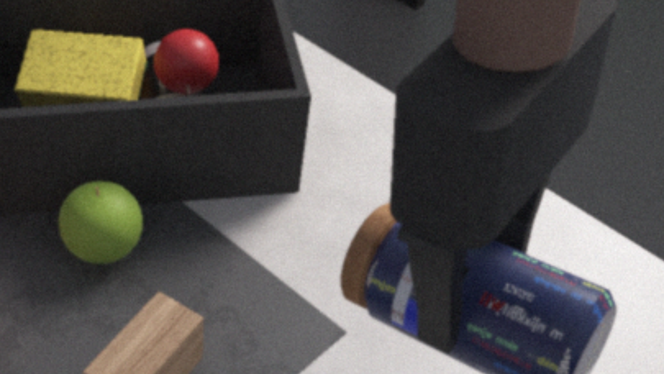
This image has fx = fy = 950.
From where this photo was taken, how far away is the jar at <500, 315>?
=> 0.468 m
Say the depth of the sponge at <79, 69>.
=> 0.848 m
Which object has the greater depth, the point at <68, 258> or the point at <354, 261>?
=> the point at <68, 258>
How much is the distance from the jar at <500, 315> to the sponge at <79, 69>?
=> 0.519 m
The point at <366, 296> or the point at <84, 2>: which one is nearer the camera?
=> the point at <366, 296>
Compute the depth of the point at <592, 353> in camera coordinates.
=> 0.480 m
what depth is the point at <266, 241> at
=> 0.864 m
